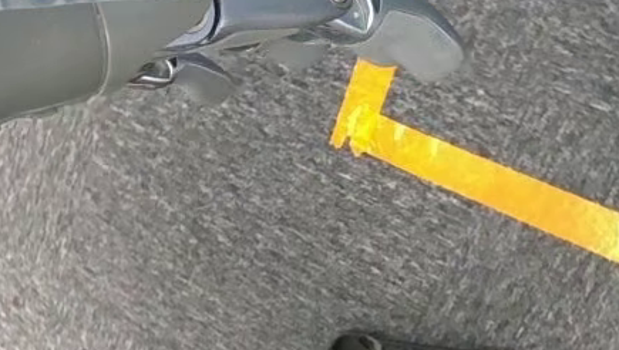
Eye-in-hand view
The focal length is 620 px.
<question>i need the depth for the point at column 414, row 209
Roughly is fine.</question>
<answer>~44 cm</answer>
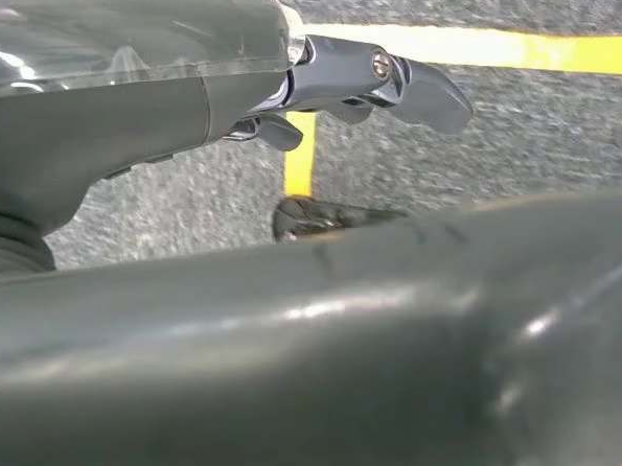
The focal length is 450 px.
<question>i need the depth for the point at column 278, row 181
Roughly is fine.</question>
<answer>~49 cm</answer>
